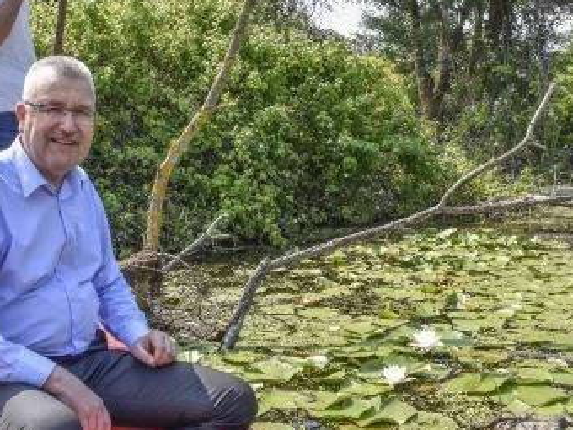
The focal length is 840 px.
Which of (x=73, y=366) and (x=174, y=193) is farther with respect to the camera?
(x=174, y=193)

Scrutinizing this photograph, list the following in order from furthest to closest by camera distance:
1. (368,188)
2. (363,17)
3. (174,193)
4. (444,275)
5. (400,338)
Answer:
(363,17)
(368,188)
(174,193)
(444,275)
(400,338)

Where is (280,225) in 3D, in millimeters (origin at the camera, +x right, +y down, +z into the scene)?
(-59, 99, 8142)

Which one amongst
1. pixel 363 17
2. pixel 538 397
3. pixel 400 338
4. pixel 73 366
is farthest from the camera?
pixel 363 17

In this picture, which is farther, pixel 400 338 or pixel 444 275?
pixel 444 275

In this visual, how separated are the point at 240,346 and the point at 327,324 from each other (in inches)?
23.8

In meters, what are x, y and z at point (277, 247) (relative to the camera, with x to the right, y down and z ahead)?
(-0.09, 0.30, 7.79)

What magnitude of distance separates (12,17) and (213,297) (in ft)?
10.1

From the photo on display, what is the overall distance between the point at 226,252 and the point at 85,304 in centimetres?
554

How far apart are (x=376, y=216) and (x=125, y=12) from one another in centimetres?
347

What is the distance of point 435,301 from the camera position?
547cm

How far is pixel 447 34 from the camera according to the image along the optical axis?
15005 mm

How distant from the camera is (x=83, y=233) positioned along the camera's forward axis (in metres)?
2.13

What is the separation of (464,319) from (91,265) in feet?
10.3

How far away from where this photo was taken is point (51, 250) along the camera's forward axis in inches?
78.6

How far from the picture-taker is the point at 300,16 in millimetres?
14516

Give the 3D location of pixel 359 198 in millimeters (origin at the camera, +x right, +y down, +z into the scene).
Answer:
(777, -178, 8915)

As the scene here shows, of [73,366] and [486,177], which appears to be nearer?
[73,366]

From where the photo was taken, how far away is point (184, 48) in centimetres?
788

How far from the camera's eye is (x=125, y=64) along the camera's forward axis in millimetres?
7480

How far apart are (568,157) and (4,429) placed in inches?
610

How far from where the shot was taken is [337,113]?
28.5ft

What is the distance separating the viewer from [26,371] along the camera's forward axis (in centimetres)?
182
